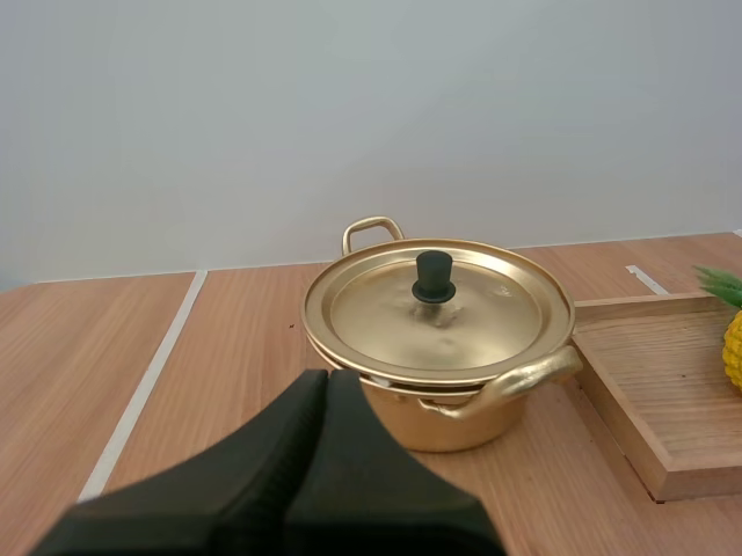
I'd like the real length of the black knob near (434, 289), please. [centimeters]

about 3.2cm

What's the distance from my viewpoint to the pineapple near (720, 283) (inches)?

about 13.6in

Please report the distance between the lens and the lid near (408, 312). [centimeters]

about 27.7cm

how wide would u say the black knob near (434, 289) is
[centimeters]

about 2.0cm

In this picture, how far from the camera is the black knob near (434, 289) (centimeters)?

about 28.1cm

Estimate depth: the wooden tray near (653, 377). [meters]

about 0.311m

